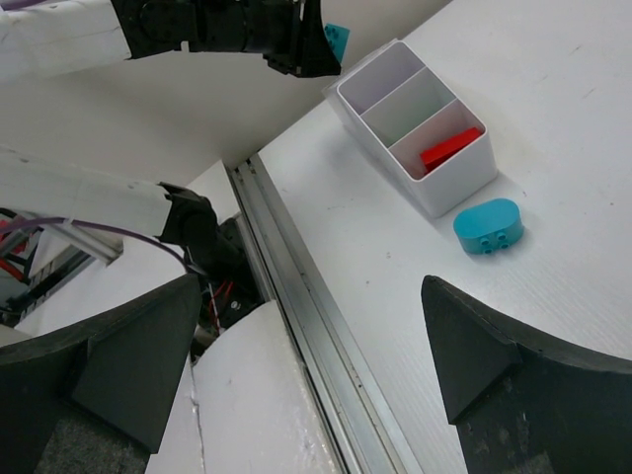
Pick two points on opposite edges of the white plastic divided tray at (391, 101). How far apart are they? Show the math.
Real size ≈ 19.9 cm
Edges: (362, 63), (473, 193)
Size in pixels = √((473 − 362)² + (193 − 63)²) = 171 px
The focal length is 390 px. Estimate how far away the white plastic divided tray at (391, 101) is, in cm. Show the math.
Depth = focal length × real size ÷ size in pixels = 390 × 19.9 ÷ 171 = 45.4 cm
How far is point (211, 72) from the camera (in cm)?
68.4
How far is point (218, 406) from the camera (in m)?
0.455
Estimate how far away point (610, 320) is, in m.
0.309
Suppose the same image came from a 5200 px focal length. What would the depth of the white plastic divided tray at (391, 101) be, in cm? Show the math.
Depth = focal length × real size ÷ size in pixels = 5200 × 19.9 ÷ 171 = 605.1 cm
